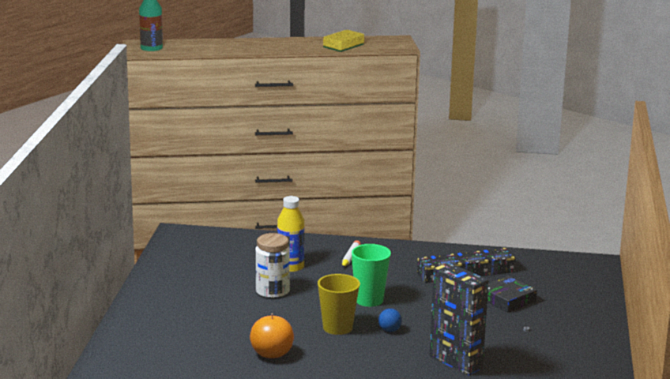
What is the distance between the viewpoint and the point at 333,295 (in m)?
2.664

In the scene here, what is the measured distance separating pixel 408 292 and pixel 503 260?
0.214 meters

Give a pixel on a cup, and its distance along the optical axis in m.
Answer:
[338,302], 2.669 m

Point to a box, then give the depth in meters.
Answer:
(458, 318), 2.555 meters

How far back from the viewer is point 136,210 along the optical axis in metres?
4.524

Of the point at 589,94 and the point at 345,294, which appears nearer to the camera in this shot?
the point at 345,294

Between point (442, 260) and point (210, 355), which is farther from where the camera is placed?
point (442, 260)

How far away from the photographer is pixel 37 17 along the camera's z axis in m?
6.204

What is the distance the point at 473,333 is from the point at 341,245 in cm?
58.5

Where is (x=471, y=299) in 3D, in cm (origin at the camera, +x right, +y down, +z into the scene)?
(23.3, 18.8, 252.1)

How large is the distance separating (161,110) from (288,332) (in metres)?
1.932

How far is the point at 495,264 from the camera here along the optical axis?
115.83 inches

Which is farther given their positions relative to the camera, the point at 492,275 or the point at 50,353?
the point at 492,275

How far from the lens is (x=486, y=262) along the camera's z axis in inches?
115.49

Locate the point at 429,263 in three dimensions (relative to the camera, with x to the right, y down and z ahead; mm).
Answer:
(186, 146, 2915)

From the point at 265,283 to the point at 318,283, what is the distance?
6.42 inches

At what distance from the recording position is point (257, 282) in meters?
2.837

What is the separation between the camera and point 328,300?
2673 millimetres

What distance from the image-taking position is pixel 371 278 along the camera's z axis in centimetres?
278.1
